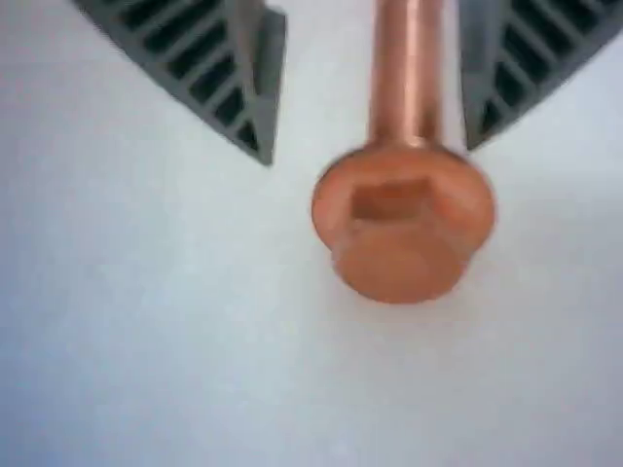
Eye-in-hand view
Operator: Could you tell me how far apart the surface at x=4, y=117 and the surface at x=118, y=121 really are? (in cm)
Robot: 3.1 centimeters
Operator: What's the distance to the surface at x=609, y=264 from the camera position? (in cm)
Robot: 15.8 centimeters
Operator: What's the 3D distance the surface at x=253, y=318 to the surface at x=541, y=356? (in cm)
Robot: 12.4 centimeters
